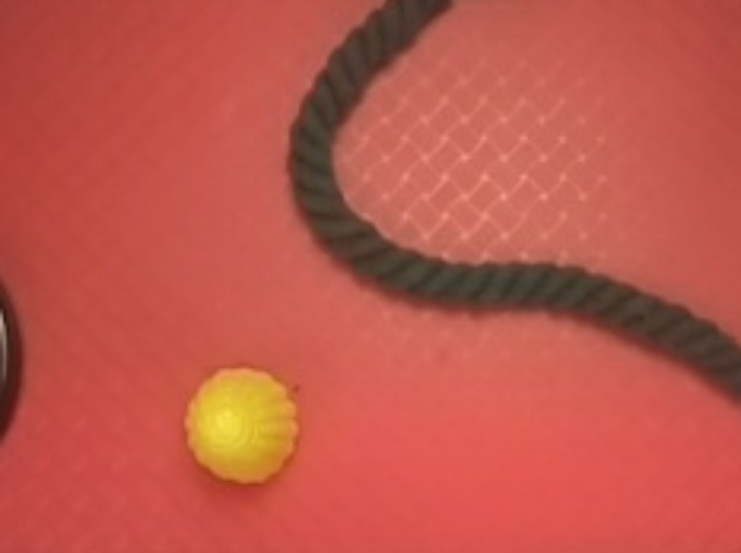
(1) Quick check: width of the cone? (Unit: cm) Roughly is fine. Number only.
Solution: 3
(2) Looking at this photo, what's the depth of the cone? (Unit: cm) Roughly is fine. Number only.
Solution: 27
